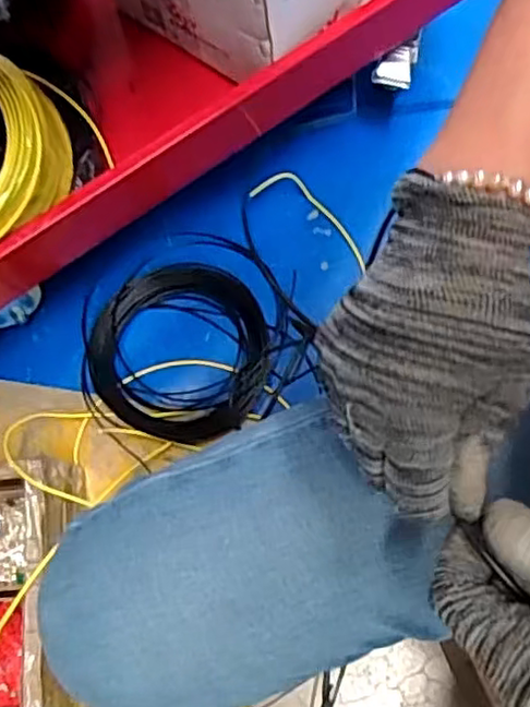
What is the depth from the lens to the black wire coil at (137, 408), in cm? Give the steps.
Edges: (84, 354), (270, 354)
Actual size parallel to the image plane ~ 21.0 cm
Size in the image = 270 - 84 = 186 px
Focal length ~ 700 px
Distance from the camera = focal length * actual size / size in the image = 700 * 21.0 / 186 = 79.0 cm
